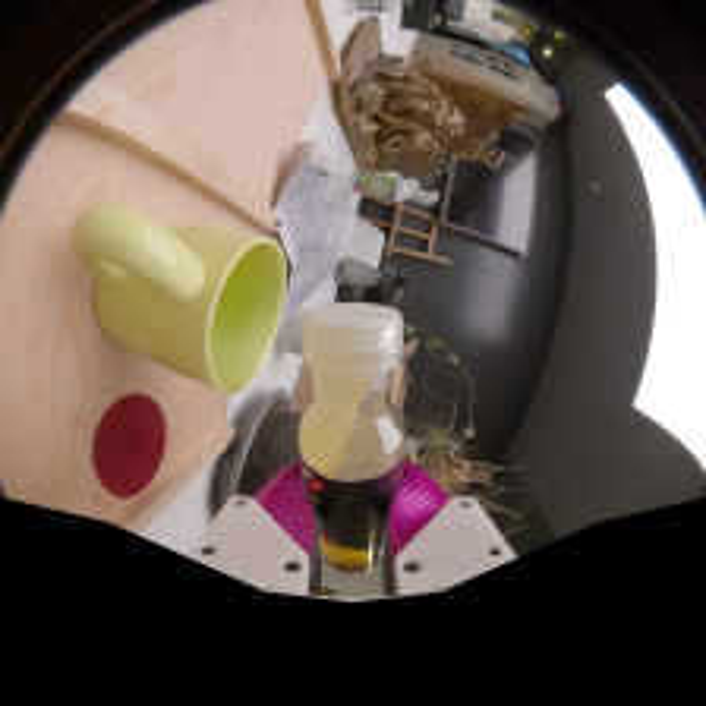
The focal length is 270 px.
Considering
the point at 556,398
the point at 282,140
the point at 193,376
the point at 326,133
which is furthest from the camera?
the point at 556,398

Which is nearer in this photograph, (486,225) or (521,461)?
(486,225)

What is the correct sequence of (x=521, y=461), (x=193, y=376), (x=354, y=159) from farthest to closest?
(x=521, y=461)
(x=354, y=159)
(x=193, y=376)

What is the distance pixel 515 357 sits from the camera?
238.9 cm

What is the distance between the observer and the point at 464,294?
229.8 cm

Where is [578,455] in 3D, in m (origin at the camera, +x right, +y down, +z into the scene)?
(1.740, 0.809, 1.461)

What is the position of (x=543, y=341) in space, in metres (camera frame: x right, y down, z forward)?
(1.929, -0.097, 2.326)

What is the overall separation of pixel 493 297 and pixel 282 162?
2453 mm

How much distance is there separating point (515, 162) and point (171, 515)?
3.178 m

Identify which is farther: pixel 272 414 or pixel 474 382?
pixel 474 382

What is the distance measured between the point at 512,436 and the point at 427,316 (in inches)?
66.14

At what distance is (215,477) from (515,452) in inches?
118.32

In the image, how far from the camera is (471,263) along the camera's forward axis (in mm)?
2229

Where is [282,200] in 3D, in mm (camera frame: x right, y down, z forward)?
(-86, -179, 283)

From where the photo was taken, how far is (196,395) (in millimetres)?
245

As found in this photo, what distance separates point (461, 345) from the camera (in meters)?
2.404

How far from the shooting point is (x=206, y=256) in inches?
3.62

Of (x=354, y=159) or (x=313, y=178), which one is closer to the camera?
(x=313, y=178)

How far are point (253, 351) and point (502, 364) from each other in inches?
106.78

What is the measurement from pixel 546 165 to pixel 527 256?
1228 mm

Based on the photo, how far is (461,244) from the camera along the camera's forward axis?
2198 mm

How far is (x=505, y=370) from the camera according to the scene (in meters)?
2.423

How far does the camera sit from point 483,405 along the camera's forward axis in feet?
8.279
